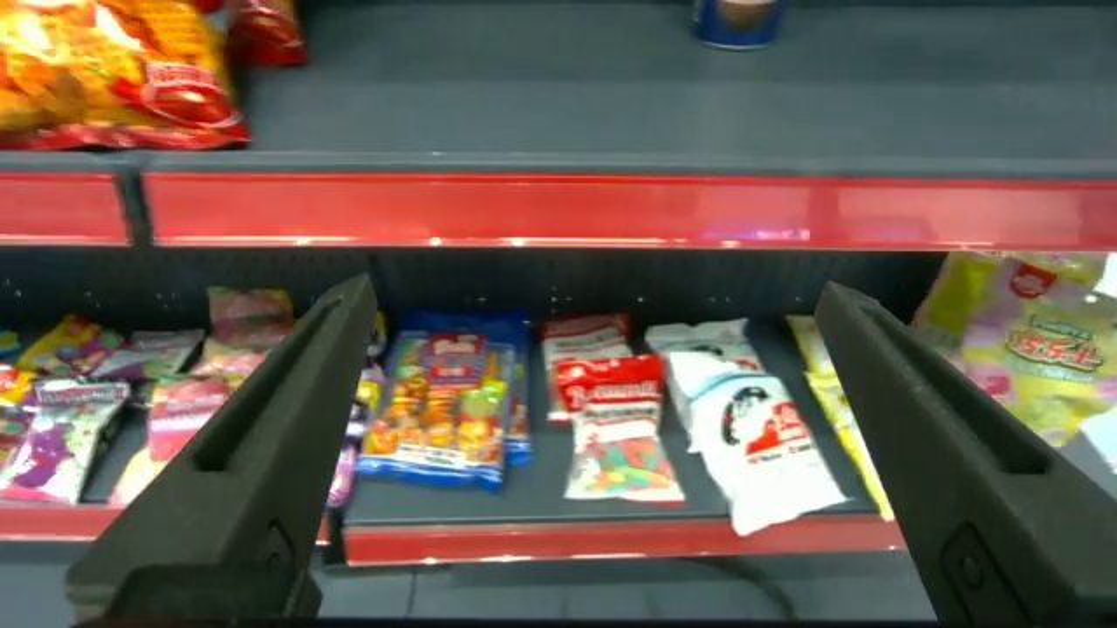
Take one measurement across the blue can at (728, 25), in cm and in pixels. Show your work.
Physical size ≈ 5.4 cm
Edge pixels: (695, 25), (777, 25)
Size in pixels = 777 − 695 = 82 px
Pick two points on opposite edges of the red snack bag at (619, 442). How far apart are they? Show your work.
Physical size ≈ 14.4 cm
Edge pixels: (612, 357), (625, 498)
Size in pixels = √((625 − 612)² + (498 − 357)²) = 142 px
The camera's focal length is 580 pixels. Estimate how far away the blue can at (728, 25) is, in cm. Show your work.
Distance from the camera = focal length × physical size / size in pixels = 580 × 5.4 / 82 = 38.2 cm
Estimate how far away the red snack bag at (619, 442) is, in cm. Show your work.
Distance from the camera = focal length × physical size / size in pixels = 580 × 14.4 / 142 = 58.8 cm
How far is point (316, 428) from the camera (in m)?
0.10
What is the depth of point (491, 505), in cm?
52.8
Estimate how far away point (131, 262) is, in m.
0.65
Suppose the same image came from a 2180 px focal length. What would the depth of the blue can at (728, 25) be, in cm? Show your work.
Distance from the camera = focal length × physical size / size in pixels = 2180 × 5.4 / 82 = 143.6 cm
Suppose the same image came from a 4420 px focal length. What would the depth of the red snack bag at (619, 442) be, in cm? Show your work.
Distance from the camera = focal length × physical size / size in pixels = 4420 × 14.4 / 142 = 448.2 cm
